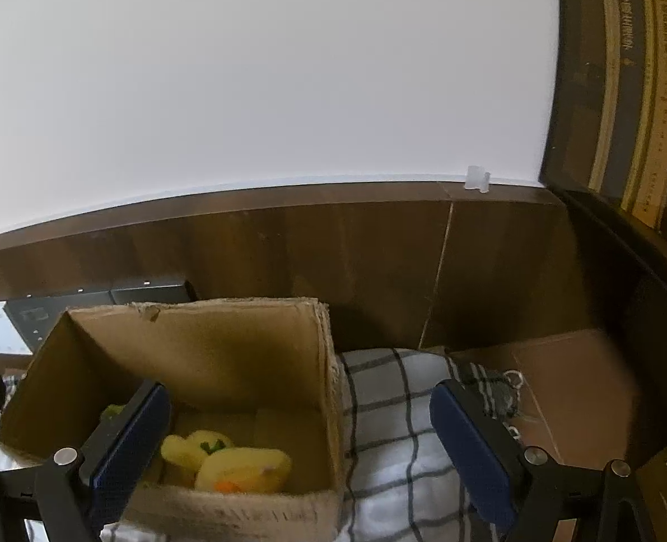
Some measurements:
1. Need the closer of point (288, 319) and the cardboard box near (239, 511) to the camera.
cardboard box near (239, 511)
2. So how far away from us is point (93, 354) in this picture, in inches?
10.3
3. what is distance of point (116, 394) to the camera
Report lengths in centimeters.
29.3
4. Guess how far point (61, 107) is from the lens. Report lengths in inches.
8.6
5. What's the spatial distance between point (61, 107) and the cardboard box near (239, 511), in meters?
0.351
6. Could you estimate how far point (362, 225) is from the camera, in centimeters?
29.2
